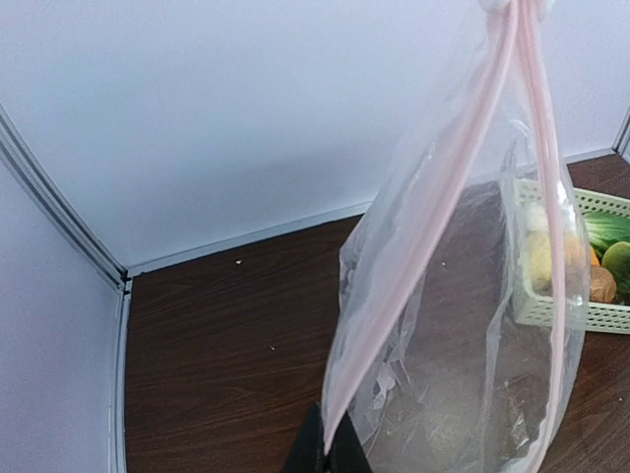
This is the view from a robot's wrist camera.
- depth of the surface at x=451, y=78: 418 millimeters
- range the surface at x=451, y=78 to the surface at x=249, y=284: 426 millimeters
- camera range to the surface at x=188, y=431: 347 millimeters
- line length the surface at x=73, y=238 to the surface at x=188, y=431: 346 millimeters
